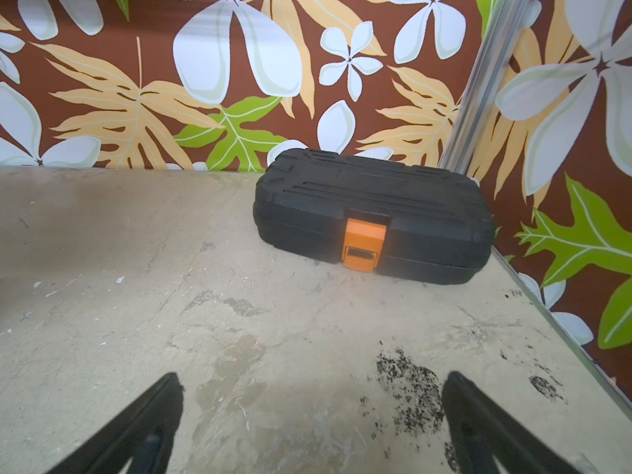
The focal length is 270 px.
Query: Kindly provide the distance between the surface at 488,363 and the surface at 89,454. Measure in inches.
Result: 10.1
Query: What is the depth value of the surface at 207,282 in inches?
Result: 10.3
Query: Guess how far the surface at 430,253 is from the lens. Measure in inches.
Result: 9.9
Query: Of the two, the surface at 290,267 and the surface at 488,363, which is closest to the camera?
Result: surface at 488,363
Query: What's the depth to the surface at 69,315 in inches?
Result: 8.8
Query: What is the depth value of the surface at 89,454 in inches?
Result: 2.4
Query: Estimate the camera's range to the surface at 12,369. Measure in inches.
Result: 7.4
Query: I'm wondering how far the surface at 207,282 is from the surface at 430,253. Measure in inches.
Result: 8.5
